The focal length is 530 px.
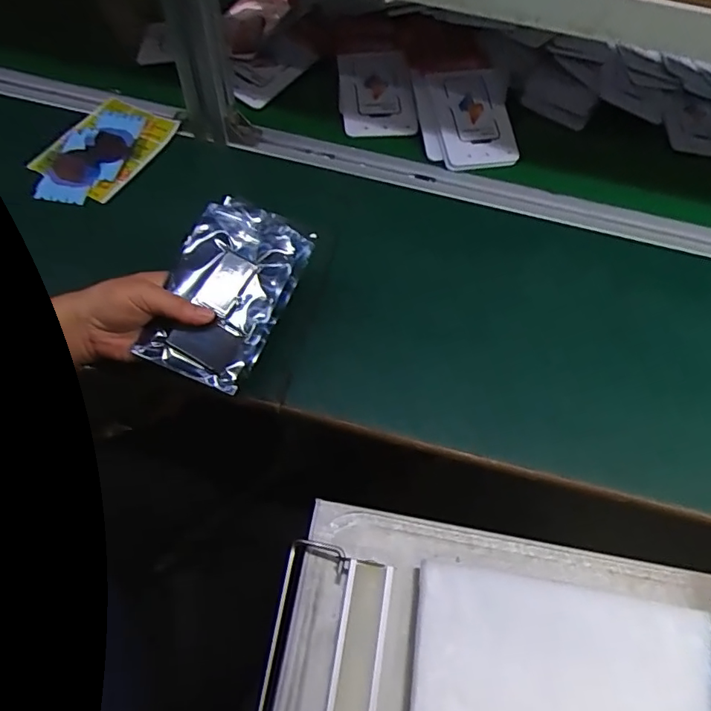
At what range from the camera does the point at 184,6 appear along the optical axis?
0.526 m

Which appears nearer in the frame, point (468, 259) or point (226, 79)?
point (468, 259)

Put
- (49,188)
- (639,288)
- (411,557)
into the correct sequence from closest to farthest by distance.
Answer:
(411,557) < (49,188) < (639,288)

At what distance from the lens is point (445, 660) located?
1.254 ft

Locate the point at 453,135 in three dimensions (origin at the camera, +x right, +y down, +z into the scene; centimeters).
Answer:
(11.2, -25.2, 61.0)

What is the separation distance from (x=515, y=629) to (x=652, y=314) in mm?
412

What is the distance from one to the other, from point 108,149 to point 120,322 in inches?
10.66

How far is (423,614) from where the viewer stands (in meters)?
0.395

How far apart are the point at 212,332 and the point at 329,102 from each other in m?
0.365

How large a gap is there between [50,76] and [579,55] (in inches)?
25.20

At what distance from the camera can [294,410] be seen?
460mm

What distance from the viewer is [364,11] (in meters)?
0.671

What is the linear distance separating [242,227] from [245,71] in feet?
0.991

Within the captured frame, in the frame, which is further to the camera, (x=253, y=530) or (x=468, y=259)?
(x=253, y=530)

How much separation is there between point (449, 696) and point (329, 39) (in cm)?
72.1

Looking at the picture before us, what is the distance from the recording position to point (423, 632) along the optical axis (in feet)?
1.279

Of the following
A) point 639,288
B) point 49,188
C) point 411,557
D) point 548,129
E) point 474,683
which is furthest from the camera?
point 548,129

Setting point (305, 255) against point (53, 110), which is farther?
point (53, 110)

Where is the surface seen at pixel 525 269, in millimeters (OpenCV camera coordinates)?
(190, -96, 596)

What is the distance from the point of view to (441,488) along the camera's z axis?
2.141 feet

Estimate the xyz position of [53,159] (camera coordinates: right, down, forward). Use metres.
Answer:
(-0.325, -0.211, 0.573)

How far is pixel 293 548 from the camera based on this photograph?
435 millimetres

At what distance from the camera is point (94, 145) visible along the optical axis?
22.84 inches
